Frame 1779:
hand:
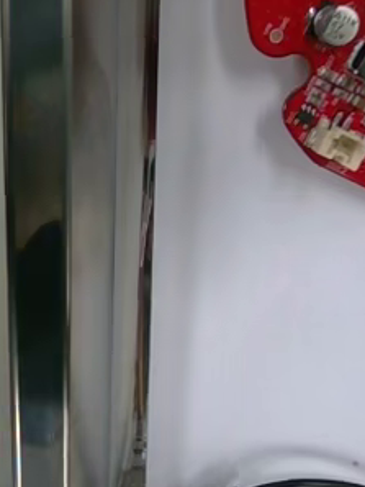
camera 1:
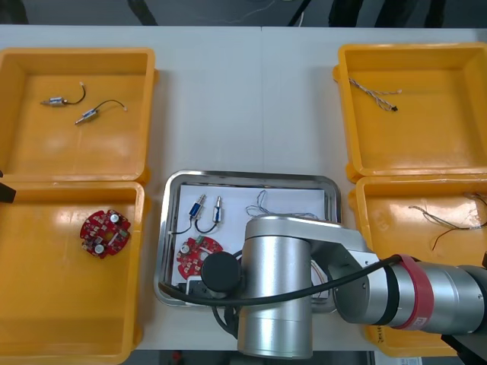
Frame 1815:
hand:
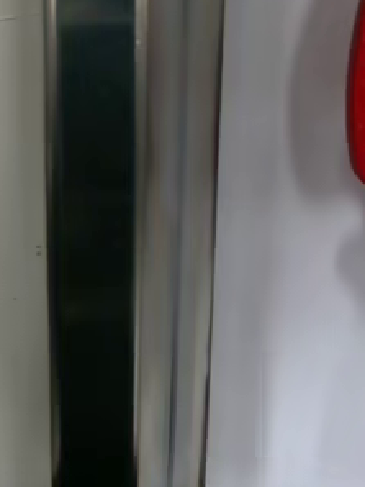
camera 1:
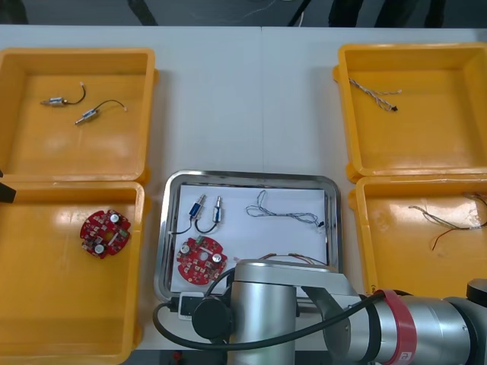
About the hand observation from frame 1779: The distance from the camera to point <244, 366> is 143 mm.
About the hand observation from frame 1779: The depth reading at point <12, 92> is 98 mm.
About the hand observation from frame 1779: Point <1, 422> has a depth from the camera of 152 mm.
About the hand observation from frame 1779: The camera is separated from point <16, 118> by 100 mm.
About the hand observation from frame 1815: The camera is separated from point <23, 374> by 109 mm.
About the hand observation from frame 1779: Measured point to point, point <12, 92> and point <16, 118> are 4 mm apart.
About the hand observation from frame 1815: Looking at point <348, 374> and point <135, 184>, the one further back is point <348, 374>.
